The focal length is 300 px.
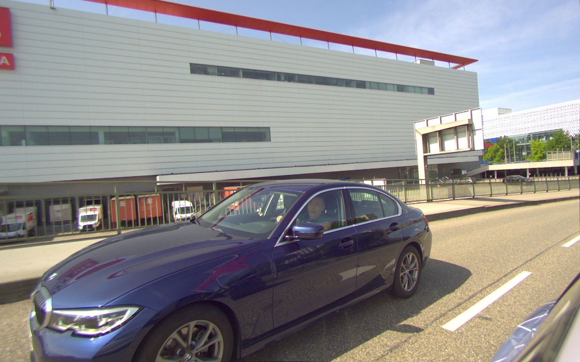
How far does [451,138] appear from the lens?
52.1 ft

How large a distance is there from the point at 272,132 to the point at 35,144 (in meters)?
32.0

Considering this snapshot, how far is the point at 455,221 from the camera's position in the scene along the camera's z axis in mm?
9994

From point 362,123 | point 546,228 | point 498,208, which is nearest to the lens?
point 546,228

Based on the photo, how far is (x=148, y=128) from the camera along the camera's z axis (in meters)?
43.2

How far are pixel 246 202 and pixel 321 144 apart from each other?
52639 mm

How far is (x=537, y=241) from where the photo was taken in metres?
6.96

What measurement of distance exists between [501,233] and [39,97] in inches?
1878

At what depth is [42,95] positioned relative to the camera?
122 feet

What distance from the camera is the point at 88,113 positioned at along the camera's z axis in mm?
39313

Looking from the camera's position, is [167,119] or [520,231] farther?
[167,119]

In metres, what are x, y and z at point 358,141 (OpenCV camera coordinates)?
(14.41, -6.99, 59.74)

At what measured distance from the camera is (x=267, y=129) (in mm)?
51896

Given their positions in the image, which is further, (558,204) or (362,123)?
(362,123)

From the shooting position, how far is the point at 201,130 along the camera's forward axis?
151 feet

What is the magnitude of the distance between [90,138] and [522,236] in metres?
45.4

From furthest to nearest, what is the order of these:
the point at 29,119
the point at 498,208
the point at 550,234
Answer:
the point at 29,119 > the point at 498,208 > the point at 550,234

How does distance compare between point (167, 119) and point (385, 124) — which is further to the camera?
point (385, 124)

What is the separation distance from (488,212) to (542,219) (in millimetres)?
2099

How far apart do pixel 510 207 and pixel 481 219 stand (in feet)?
18.0

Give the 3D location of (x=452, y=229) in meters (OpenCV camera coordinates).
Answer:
(4.69, 1.42, 8.47)

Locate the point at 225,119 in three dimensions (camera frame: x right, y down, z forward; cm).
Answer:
(-969, -897, 4761)

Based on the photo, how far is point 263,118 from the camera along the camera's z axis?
50.6 metres
